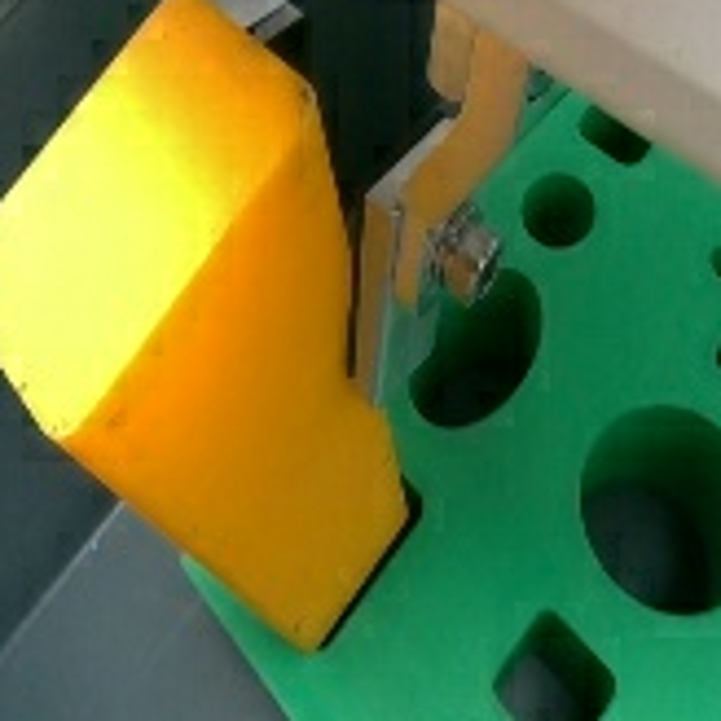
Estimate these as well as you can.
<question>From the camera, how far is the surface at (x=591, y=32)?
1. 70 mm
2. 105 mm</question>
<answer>1.</answer>
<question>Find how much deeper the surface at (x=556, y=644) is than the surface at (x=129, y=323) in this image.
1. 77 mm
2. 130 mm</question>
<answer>2.</answer>
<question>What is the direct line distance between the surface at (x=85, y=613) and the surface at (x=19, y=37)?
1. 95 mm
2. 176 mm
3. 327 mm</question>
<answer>2.</answer>
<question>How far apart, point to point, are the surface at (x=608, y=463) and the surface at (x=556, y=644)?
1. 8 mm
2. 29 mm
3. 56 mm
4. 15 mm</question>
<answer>3.</answer>
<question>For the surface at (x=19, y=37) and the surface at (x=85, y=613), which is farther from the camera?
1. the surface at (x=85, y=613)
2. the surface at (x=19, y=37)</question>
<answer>1.</answer>
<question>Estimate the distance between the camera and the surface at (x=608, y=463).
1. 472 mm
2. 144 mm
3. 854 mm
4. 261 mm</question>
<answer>4.</answer>
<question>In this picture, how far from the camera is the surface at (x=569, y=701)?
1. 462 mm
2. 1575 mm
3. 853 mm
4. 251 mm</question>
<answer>4.</answer>
